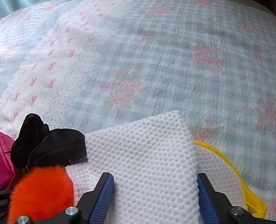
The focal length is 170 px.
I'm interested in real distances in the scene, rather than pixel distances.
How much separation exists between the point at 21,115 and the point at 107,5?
291 millimetres

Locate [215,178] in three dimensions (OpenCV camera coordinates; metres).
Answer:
(0.057, 0.048, 0.112)

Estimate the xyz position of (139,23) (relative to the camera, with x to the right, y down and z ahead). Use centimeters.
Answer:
(0.0, -15.2, 26.9)

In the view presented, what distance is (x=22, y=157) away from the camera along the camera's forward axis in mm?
127

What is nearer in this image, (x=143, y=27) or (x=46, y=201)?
(x=46, y=201)

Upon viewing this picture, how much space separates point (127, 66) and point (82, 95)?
0.066 meters

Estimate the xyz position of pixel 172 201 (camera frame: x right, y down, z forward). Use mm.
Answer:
(20, 52, 90)

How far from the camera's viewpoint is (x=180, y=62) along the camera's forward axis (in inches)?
8.11

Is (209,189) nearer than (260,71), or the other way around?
(209,189)

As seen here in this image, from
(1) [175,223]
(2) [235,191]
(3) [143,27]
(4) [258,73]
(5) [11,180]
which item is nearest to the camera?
(1) [175,223]

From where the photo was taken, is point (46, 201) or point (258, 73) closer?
point (46, 201)

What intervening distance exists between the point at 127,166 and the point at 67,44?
9.82 inches

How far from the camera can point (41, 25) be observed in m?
0.358

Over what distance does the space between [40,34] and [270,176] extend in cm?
47.3

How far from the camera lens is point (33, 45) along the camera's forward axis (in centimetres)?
30.3

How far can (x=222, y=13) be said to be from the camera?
275 mm

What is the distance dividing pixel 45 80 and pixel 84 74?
6.7 centimetres

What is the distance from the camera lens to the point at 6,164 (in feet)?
0.420

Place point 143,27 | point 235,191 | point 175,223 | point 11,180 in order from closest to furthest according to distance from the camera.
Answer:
point 175,223 → point 235,191 → point 11,180 → point 143,27

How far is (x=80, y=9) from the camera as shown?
1.161 ft

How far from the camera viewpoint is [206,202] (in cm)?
7.8

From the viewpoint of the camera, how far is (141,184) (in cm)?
10.4

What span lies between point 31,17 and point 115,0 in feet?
0.987
